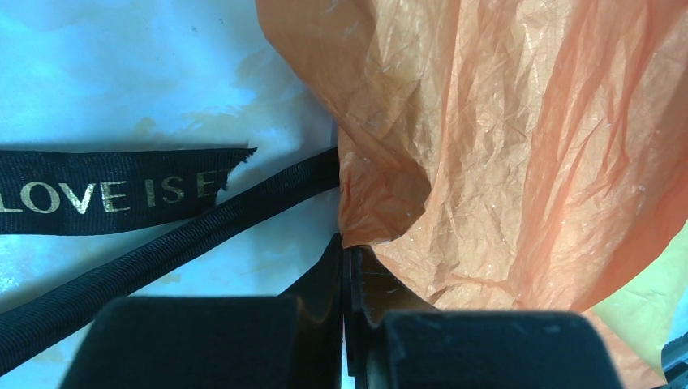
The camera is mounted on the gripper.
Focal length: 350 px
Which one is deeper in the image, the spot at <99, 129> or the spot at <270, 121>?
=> The spot at <270, 121> is the farther one.
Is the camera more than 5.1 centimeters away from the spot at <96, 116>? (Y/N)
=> Y
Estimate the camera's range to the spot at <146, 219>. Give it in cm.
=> The spot at <146, 219> sits about 11.1 centimeters away.
